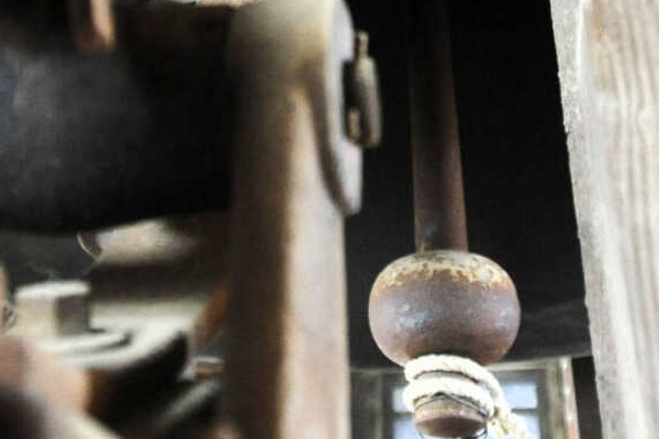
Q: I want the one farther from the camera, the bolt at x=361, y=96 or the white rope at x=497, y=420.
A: That's the white rope.
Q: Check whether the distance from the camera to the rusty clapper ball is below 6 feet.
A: no
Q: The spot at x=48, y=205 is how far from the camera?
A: Maybe 5 feet.
